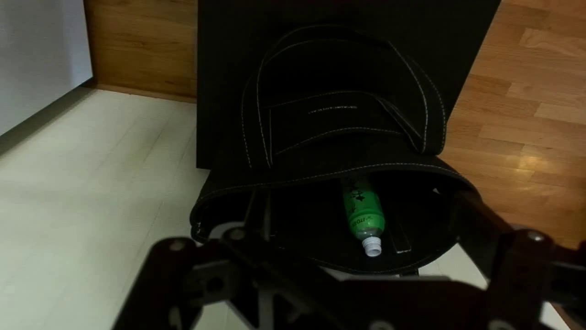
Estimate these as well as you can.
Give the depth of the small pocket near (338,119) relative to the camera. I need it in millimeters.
542 mm

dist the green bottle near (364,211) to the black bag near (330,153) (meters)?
0.164 m

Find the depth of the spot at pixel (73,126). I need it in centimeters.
92.0 cm

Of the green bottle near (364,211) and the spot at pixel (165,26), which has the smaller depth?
the green bottle near (364,211)

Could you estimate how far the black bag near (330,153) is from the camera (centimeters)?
48.6 cm

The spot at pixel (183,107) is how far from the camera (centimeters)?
114.3 cm

